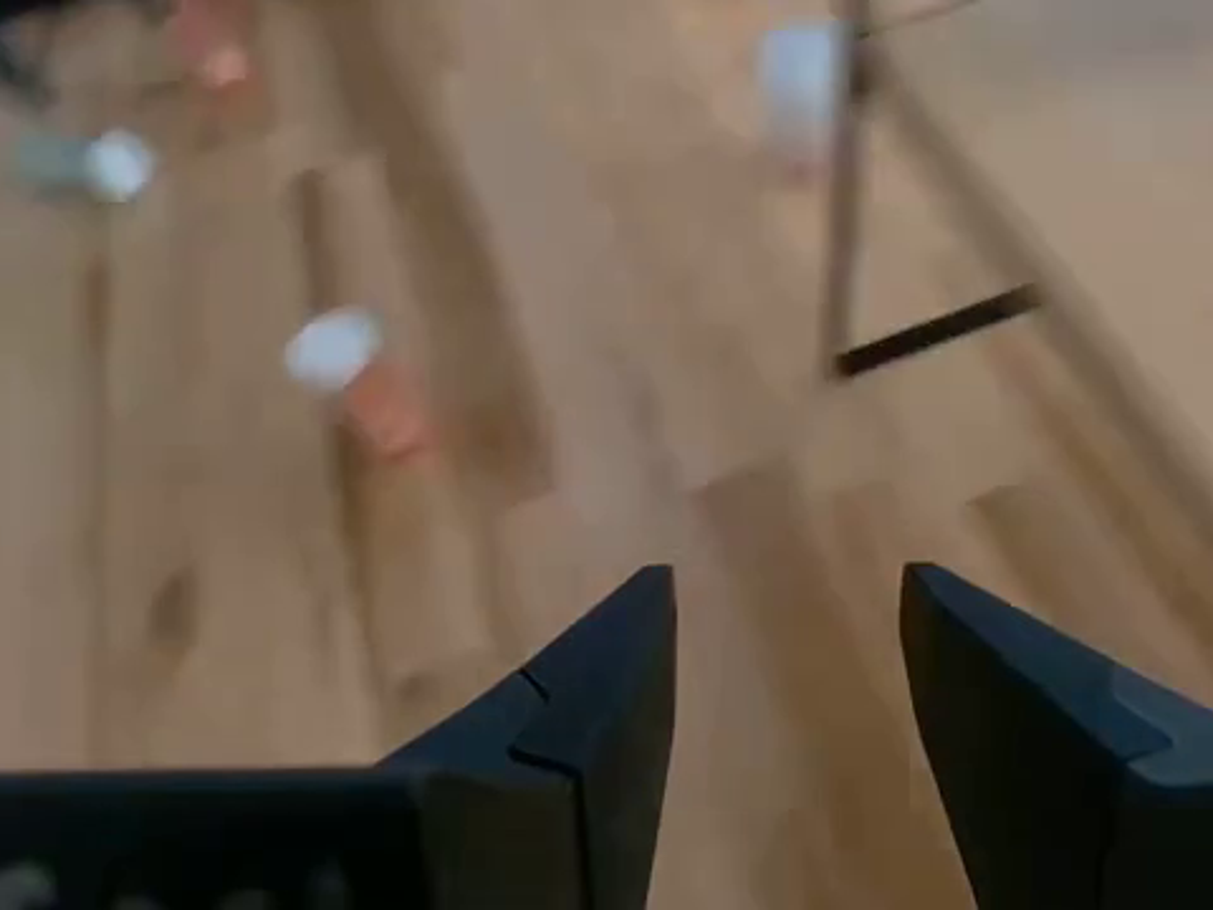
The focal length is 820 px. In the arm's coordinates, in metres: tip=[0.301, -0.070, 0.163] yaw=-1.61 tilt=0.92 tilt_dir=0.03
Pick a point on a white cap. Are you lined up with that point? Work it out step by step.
White cap: at (334, 345)
Spot straight below the gripper: (803, 805)
Gap right in the picture: about -0.152 m
Gap up in the picture: about 0.135 m
Picture right, in the arm's axes = (cos(yaw), sin(yaw)) = (cos(-1.61), sin(-1.61)) = (-0.039, -0.999)
Picture up, in the arm's axes = (-sin(yaw), cos(yaw)) = (0.999, -0.039)
Move = gap right * picture right + gap up * picture up = -0.152 * (-0.039, -0.999) + 0.135 * (0.999, -0.039) = (0.141, 0.147) m
New position = tip + move = (0.301, -0.070) + (0.141, 0.147) = (0.442, 0.077) m
Length of the move = sqrt(0.141^2 + 0.147^2) = 0.204 m
Lined up (within 0.02 m)? 0.204 >= 0.02, so no
